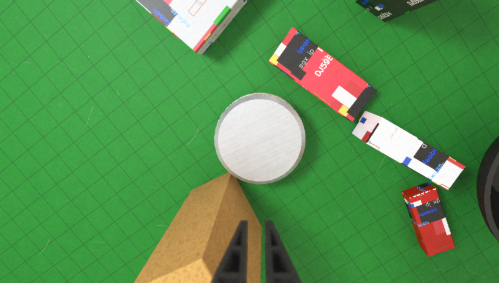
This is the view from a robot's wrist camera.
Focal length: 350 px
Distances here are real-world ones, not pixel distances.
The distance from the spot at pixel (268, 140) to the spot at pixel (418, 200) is 16.0 centimetres.
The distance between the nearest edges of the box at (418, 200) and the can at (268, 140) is 11.4 centimetres.
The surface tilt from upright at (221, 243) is 0 deg.
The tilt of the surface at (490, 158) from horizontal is 78 deg.
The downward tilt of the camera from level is 78 deg.
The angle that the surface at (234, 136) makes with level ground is 0 deg.
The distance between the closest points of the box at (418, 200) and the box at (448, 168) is 1.1 centimetres.
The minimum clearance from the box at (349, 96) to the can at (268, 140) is 2.1 centimetres.
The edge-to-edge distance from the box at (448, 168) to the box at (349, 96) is 0.7 centimetres.
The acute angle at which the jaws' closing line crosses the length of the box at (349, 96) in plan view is 36 deg.
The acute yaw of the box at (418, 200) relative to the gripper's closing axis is 68 deg.
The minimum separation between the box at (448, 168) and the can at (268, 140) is 4.9 centimetres.
